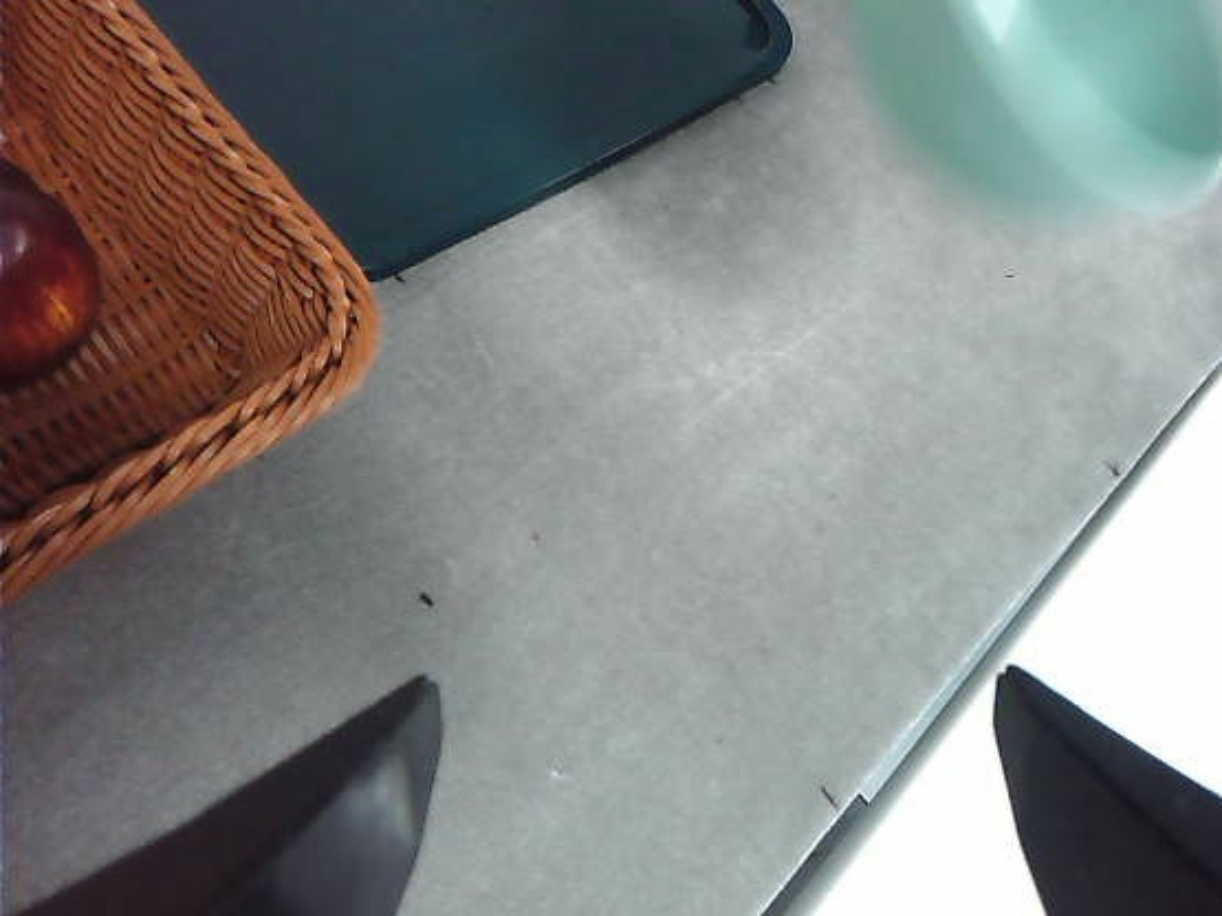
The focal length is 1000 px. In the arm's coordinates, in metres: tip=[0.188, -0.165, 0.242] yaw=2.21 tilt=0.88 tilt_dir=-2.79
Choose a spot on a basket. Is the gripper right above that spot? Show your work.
Basket: at (199, 304)
Where the gripper would land: (496, 865)
Offset right in the image ~ -0.114 m
Offset up in the image ~ 0.165 m
Image right, in the arm's axes = (cos(yaw), sin(yaw)) = (cos(2.21), sin(2.21)) = (-0.597, 0.803)
Image up, in the arm's axes = (-sin(yaw), cos(yaw)) = (-0.803, -0.597)
Move = offset right * image right + offset up * image up = -0.114 * (-0.597, 0.803) + 0.165 * (-0.803, -0.597) = (-0.064, -0.190) m
Target = tip + move = (0.188, -0.165) + (-0.064, -0.190) = (0.124, -0.355) m
Distance to move = sqrt((-0.064)**2 + (-0.190)**2) = 0.200 m
Lined up (within 0.02 m)? 0.200 >= 0.02, so no
